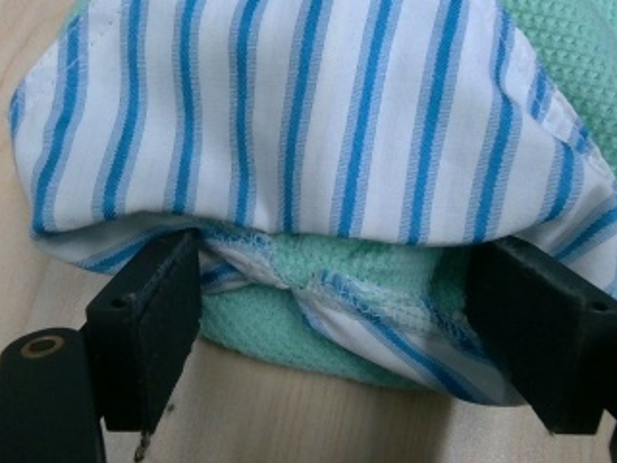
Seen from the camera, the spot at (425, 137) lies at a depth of 75 mm.
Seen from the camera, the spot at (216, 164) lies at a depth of 78 mm.
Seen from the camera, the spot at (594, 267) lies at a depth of 81 mm.
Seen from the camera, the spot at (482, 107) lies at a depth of 73 mm.
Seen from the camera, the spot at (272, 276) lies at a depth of 85 mm.
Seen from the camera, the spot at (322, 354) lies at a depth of 104 mm.
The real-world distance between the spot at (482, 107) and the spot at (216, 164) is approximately 48 mm.
